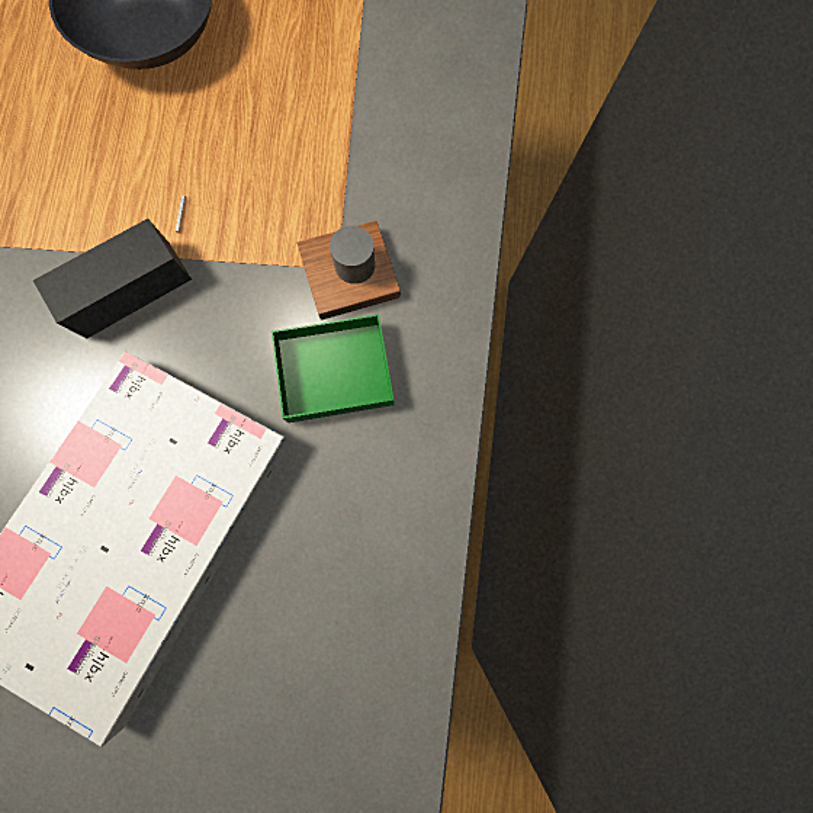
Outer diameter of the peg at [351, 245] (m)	0.035
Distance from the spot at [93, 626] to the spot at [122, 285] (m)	0.253
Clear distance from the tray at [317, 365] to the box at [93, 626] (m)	0.012
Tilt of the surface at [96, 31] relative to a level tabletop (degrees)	36
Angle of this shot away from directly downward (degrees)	11
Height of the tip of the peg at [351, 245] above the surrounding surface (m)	0.032
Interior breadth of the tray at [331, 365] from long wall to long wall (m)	0.070
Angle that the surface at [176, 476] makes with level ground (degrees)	0
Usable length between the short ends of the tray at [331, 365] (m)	0.086
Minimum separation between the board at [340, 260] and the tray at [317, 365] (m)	0.011
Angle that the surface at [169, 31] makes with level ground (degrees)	0
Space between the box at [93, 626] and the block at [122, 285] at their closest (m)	0.043
